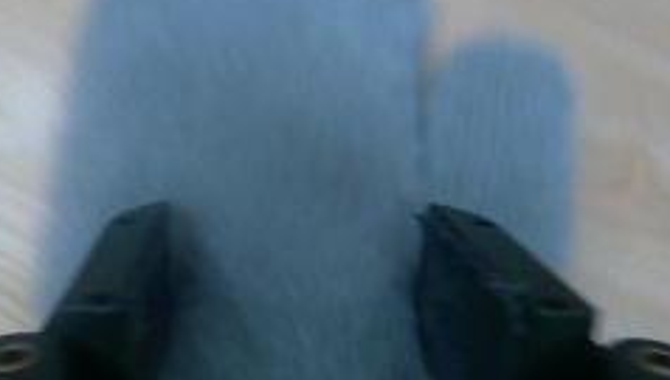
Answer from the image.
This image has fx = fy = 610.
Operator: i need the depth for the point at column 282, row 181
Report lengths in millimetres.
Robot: 122 millimetres.
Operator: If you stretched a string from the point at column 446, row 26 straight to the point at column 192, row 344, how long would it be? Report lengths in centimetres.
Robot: 12.5 centimetres.
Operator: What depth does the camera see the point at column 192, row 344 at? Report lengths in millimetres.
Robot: 101 millimetres.
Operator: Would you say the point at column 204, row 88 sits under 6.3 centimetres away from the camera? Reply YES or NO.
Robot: NO.
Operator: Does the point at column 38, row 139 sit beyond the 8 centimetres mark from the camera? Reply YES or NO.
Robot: YES.
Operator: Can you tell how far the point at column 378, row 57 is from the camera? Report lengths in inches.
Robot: 5.6 inches.
